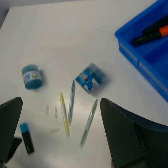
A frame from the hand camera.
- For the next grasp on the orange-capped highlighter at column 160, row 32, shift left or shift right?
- right
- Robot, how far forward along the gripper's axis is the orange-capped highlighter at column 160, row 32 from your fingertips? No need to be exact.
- about 27 cm
